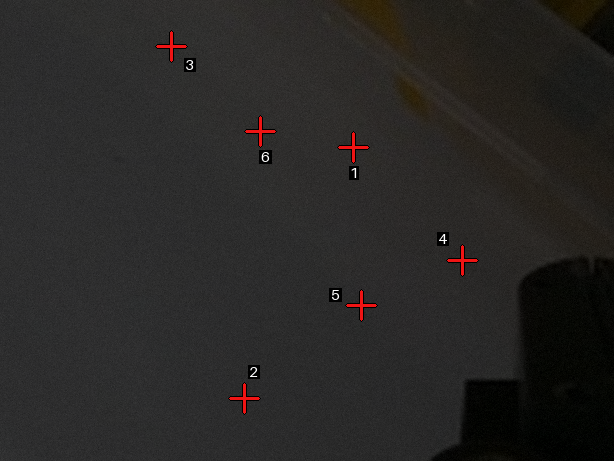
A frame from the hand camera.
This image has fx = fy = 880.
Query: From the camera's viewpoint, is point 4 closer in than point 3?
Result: yes
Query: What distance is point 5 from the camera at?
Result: about 197 mm
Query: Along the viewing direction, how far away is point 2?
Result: about 198 mm
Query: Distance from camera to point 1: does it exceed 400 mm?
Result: no
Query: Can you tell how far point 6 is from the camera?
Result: about 218 mm
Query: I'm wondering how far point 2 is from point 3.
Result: about 91 mm
